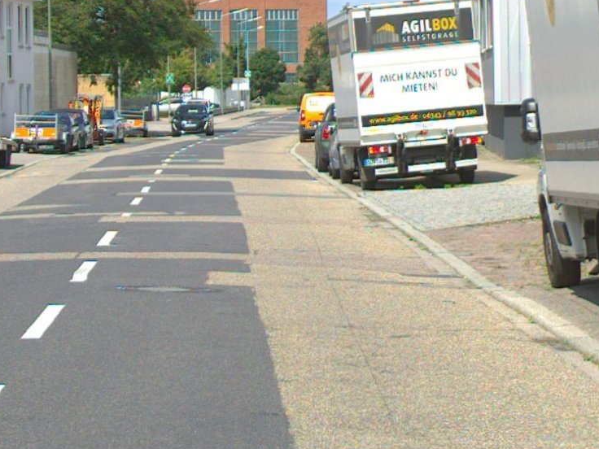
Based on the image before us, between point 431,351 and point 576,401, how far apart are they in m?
2.65

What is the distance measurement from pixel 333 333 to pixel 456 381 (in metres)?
3.01

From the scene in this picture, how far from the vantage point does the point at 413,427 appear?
1330cm

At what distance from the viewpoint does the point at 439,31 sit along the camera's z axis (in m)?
48.6

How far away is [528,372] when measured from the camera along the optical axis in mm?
16333

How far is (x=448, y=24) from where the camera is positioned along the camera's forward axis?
48634 mm

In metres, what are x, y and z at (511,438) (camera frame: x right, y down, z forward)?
(1.00, 1.00, 13.22)

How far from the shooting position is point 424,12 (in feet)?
159

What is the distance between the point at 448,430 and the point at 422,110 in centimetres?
3548

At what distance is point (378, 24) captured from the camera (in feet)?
159

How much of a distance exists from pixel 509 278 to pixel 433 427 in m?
12.3

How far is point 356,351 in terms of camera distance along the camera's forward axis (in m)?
17.1

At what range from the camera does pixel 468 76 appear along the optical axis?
4861 centimetres

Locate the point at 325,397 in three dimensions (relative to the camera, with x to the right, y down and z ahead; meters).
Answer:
(0.13, 0.89, 14.55)

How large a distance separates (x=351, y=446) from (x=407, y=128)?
3605 centimetres

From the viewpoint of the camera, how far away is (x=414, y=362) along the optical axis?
16642 mm

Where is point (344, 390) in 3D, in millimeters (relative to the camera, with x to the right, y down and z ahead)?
(239, 879, 14883)
